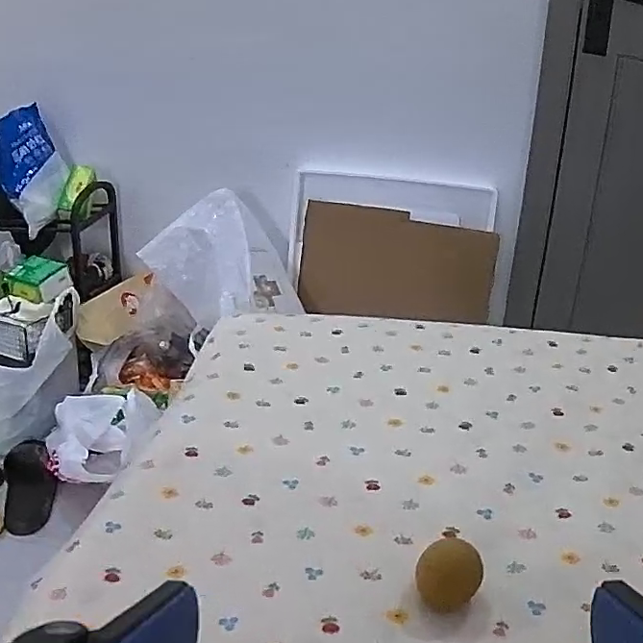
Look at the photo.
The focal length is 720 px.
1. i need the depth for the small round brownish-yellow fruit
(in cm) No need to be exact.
26
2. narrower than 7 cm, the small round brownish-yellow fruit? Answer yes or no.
yes
